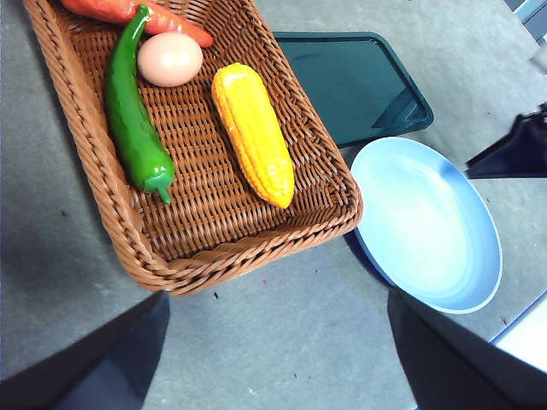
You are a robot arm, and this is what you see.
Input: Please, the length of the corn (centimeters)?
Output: 13.3
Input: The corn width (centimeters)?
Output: 4.2
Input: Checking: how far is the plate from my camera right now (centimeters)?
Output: 43.8
